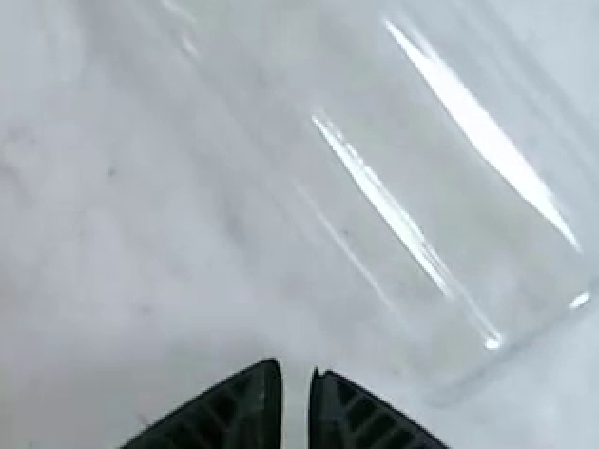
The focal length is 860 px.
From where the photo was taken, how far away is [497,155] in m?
0.17

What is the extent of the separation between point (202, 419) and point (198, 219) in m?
0.06

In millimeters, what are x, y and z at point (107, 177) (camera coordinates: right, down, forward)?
(-38, -9, 172)

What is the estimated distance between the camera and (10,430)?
164mm

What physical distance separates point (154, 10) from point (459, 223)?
0.237 feet

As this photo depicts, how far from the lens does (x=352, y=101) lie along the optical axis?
17.2 cm

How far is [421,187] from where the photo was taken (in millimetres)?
167

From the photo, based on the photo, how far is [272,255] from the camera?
0.17 m

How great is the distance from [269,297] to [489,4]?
7.0 cm

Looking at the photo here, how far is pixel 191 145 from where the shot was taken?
0.566ft

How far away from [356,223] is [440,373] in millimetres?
33

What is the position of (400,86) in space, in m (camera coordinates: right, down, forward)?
(0.020, -0.027, 0.171)

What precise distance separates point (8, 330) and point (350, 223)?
7.0cm

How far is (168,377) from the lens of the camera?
16.4 centimetres

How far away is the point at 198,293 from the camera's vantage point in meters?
0.17

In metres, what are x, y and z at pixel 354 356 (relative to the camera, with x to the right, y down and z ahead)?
(0.010, 0.025, 0.163)

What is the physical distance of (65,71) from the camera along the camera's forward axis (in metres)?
0.18

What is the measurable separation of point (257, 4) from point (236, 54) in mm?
10
